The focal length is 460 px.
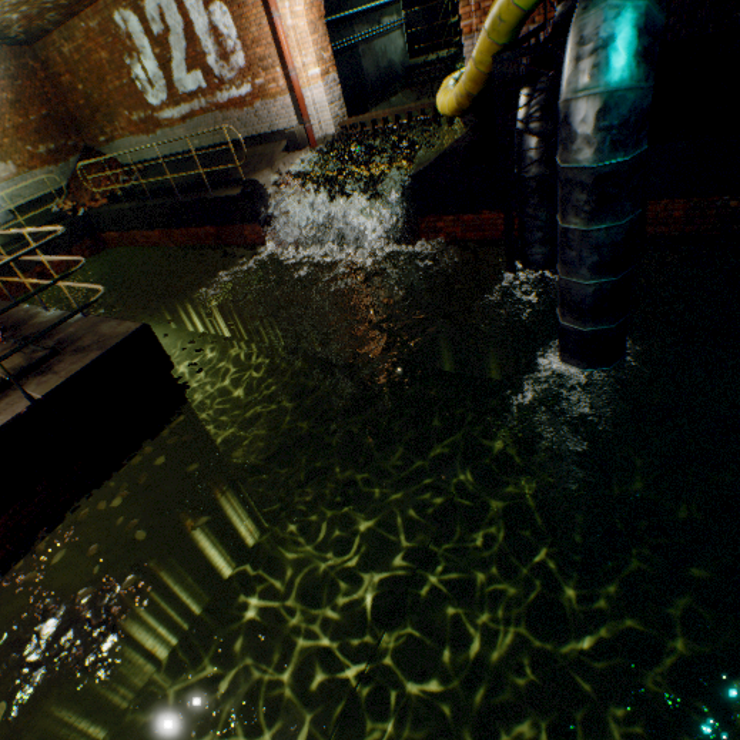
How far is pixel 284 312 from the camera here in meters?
11.8

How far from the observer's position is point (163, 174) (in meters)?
13.5

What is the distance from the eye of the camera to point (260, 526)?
778 cm

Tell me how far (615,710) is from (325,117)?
11.7 metres

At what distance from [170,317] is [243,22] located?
29.2 ft

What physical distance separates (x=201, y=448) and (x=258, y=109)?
28.7 feet

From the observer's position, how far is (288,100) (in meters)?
10.5

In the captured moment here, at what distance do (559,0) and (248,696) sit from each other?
1037 cm

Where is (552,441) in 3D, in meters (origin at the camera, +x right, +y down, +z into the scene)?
(3.31, 1.32, 8.66)

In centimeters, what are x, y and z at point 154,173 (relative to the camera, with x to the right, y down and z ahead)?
(-676, -613, 1381)

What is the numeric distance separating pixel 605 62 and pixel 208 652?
27.2 ft

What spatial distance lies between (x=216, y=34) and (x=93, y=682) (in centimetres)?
1264

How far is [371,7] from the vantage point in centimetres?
1175

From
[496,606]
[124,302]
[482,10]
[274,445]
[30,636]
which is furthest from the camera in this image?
[124,302]

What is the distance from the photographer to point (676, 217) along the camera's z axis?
6288mm

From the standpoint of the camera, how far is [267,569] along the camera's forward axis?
756 cm

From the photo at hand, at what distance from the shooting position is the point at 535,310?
22.8 ft

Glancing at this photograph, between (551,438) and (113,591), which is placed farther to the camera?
(551,438)

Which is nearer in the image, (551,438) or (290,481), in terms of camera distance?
(551,438)

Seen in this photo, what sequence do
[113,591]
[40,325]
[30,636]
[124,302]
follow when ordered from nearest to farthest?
[30,636], [113,591], [40,325], [124,302]

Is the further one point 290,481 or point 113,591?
point 290,481

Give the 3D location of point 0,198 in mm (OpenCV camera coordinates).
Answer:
(-11579, -5342, 13465)

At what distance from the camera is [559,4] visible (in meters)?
6.20
